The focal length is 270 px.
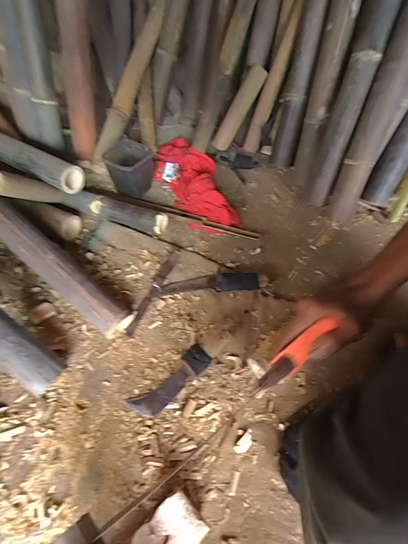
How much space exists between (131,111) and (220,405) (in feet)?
3.493

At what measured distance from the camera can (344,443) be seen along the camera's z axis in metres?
0.204

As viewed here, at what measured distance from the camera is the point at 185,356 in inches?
21.89

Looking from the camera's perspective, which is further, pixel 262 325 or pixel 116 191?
pixel 116 191

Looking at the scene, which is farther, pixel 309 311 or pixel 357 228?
pixel 357 228

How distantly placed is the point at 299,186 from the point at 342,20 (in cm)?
40.8

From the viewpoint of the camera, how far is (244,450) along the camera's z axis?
0.495m

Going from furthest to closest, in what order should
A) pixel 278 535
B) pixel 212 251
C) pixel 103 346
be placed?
pixel 212 251 → pixel 103 346 → pixel 278 535

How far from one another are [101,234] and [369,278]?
62.4cm

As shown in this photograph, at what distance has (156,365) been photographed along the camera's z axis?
0.572m

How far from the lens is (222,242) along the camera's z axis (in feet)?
2.519

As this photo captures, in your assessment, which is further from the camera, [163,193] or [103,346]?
[163,193]

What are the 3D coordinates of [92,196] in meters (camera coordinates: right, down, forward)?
(-0.302, -0.206, 0.747)

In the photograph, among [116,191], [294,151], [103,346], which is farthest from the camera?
[294,151]

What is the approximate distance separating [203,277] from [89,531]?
19.01 inches

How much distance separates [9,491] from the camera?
1.464 feet

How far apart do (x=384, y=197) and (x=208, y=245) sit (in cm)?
54.3

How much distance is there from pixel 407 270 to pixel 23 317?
2.377 feet

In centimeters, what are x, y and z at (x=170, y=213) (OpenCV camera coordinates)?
(-9.3, -16.3, 76.1)

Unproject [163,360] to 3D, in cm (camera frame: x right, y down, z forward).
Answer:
(-8.5, 18.6, 57.9)

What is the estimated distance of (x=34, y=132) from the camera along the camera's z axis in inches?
32.82

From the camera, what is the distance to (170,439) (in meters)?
0.500

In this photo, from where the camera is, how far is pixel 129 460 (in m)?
0.479
